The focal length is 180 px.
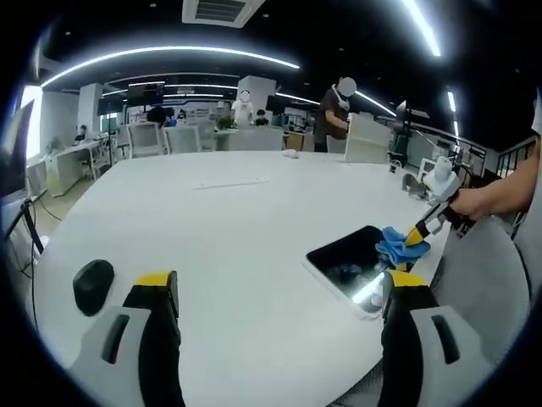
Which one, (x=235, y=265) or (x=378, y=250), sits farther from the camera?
(x=378, y=250)

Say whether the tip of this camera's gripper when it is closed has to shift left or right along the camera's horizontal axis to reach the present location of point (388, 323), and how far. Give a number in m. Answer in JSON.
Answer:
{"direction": "right", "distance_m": 0.059}

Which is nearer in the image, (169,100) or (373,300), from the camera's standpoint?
(373,300)

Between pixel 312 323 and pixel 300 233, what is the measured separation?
218 millimetres

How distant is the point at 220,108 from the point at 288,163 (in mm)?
4730

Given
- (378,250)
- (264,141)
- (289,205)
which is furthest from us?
(264,141)

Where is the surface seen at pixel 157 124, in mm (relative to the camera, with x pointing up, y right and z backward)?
(875, -1325, -1472)

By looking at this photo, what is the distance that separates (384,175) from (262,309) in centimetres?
123.8

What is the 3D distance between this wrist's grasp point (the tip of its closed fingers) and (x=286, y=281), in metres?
0.157

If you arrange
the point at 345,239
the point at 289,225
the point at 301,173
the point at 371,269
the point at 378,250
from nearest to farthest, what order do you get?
the point at 371,269 → the point at 378,250 → the point at 345,239 → the point at 289,225 → the point at 301,173

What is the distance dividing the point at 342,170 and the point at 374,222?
0.665m

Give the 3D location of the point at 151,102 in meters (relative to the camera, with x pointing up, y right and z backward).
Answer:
(1.580, -1.971, -1.895)

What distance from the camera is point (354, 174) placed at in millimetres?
1037

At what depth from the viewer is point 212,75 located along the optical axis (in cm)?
402.6

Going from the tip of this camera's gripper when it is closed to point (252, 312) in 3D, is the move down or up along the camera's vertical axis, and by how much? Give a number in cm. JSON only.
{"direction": "down", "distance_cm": 9.1}

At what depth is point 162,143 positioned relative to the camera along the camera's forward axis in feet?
5.227

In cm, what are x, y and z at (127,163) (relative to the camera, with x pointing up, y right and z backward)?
(26.9, -97.4, -82.3)

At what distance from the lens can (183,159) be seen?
37.24 inches

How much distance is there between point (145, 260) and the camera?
24.4cm

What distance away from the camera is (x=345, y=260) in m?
0.315

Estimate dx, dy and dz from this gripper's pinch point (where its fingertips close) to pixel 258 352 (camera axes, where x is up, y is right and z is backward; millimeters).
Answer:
(-118, -21, -31)

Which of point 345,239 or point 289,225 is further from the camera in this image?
point 289,225

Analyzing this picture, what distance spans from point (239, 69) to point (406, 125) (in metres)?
4.321

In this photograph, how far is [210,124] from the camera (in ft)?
8.745

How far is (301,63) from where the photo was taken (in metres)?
3.418

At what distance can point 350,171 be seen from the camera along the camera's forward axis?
3.550ft

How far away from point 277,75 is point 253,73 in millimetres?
673
